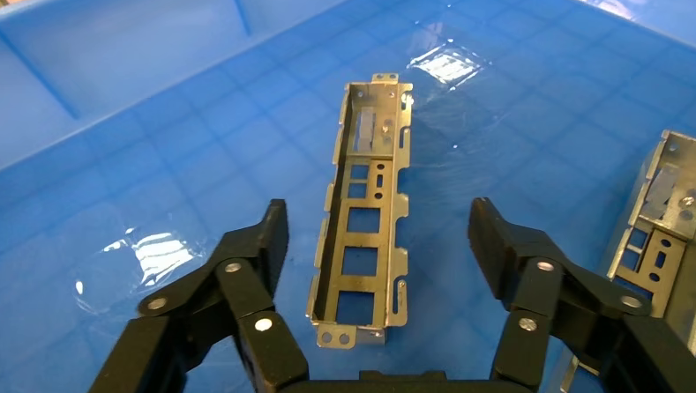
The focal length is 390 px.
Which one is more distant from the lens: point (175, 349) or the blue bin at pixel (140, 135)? It would be the blue bin at pixel (140, 135).
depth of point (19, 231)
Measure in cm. Roughly 19.6 centimeters from the viewpoint.
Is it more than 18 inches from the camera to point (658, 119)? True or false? False.
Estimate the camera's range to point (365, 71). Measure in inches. 9.5 inches or so.
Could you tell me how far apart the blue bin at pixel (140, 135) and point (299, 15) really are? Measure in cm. Around 13.7 centimeters.
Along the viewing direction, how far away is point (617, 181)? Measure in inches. That's 7.0 inches.
